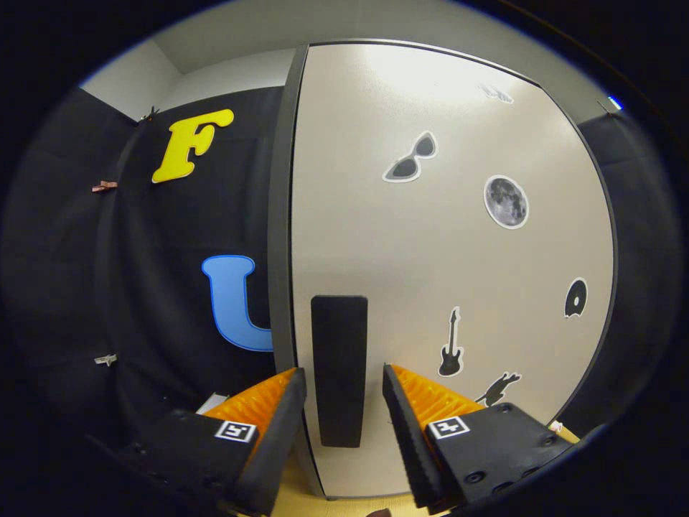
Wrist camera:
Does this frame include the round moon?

Yes

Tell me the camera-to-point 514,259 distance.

Approximately 14.7 centimeters

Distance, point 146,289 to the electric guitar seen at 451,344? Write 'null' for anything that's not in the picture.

Approximately 77.5 centimeters

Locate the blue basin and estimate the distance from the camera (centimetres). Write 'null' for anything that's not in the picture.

null

